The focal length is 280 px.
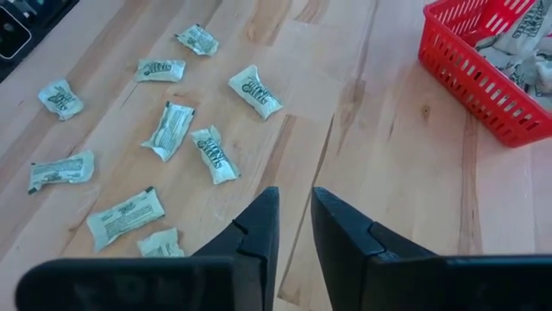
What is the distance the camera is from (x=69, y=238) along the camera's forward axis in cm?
23.0

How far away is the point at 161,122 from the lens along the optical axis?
26.6cm

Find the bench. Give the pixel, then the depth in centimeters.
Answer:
(397, 199), 23.2 centimeters

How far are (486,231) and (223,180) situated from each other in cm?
21.4

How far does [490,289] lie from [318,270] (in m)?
0.189

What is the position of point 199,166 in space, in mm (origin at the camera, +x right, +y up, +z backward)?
(-67, -11, -254)

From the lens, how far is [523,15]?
0.247m

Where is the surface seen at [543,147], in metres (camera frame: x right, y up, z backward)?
(0.239, 0.006, -0.246)

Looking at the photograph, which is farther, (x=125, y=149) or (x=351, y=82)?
(x=351, y=82)

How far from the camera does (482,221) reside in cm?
22.1

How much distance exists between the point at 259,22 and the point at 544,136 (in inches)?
11.41

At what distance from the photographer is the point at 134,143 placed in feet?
0.877

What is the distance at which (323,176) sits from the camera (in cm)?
24.4

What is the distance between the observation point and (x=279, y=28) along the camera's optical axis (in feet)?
1.071

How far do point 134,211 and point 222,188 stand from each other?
7.4cm

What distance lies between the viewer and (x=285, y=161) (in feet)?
0.828

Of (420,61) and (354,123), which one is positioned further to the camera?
(420,61)

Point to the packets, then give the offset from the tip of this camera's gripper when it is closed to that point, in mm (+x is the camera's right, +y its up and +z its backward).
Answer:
(214,154), offset (-62, 18, -136)

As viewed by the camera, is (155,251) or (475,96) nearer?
(155,251)
